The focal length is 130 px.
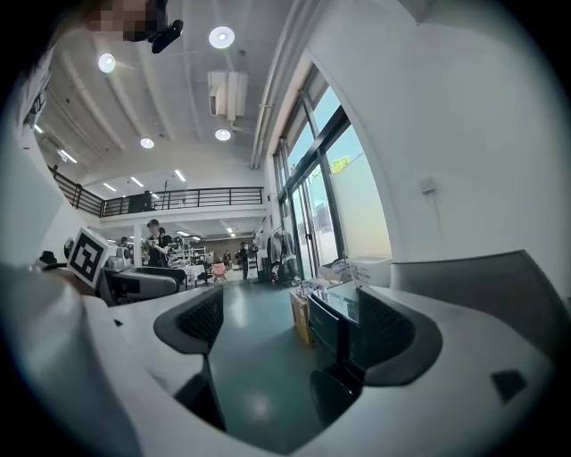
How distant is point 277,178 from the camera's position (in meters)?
4.662

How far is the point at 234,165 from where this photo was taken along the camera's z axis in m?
4.979

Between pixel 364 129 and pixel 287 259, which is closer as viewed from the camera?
pixel 364 129

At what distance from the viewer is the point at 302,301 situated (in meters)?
1.181

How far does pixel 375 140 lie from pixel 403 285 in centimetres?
114.2

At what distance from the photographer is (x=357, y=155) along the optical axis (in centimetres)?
143.1

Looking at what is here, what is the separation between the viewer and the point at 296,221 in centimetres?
347.4

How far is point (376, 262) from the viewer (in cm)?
29.7

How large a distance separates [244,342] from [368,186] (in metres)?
2.284

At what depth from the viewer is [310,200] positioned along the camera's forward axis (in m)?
2.702

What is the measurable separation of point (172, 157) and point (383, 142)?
598.9cm

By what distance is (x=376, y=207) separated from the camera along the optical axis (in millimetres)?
1295

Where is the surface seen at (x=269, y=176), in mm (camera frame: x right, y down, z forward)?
(-674, -1722, 4630)

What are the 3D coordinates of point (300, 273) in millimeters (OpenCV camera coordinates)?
(295, 1264, 3311)

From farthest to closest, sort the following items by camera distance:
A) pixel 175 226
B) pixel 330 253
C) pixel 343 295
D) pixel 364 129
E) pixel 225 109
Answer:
pixel 175 226, pixel 225 109, pixel 330 253, pixel 364 129, pixel 343 295

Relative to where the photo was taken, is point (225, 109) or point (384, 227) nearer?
point (384, 227)

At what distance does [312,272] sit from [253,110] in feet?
15.788

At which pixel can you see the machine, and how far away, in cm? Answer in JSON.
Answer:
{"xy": [335, 326], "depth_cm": 25.5}
